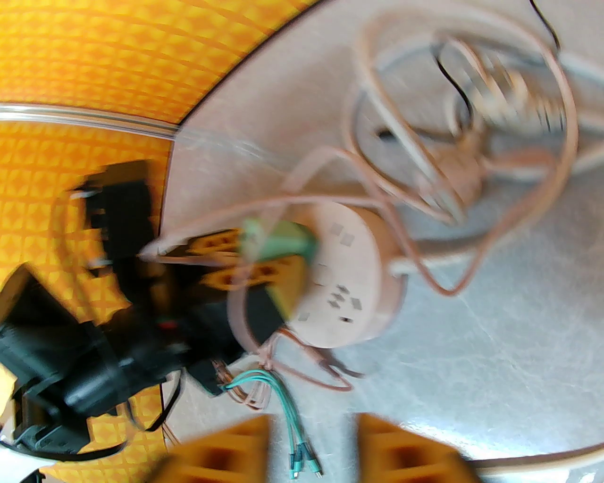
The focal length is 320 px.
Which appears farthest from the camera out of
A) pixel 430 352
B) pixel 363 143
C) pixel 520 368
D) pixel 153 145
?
pixel 153 145

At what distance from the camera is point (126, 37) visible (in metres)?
0.340

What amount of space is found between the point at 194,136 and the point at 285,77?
0.295m

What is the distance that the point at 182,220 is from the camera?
53.9 cm

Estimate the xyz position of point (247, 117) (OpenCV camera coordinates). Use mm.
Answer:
(-77, -186, 382)

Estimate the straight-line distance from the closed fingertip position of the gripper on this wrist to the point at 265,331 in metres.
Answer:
0.109

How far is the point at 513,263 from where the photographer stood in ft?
0.469

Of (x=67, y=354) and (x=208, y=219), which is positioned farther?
(x=208, y=219)

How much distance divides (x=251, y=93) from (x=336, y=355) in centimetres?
34.7

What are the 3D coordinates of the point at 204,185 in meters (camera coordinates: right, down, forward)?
(-0.159, -0.116, 0.471)

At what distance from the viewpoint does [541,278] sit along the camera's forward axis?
0.424 feet

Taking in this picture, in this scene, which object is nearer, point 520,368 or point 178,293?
point 520,368

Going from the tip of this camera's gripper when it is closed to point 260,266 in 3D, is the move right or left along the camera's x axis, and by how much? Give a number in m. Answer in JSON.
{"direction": "left", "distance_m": 0.030}

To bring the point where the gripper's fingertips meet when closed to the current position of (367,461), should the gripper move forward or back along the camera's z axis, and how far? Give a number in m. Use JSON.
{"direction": "back", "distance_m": 0.028}

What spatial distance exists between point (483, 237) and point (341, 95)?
0.575 feet

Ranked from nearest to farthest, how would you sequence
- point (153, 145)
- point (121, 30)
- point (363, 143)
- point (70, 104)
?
point (363, 143) → point (121, 30) → point (70, 104) → point (153, 145)

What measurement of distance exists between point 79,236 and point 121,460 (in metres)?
0.593

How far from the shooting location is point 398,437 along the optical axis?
0.071 meters

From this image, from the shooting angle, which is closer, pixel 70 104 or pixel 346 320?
pixel 346 320

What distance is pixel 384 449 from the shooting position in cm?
6.6

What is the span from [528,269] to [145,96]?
70.3 cm

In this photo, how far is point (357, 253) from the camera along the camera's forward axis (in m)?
0.192

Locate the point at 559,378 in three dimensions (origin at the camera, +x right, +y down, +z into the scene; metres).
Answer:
(0.133, 0.063, 0.113)

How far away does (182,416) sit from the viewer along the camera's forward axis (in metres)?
0.533

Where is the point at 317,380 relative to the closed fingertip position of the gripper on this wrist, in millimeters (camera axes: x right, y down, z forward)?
(8, 53, 163)

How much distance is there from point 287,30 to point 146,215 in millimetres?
341

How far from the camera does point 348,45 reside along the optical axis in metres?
0.245
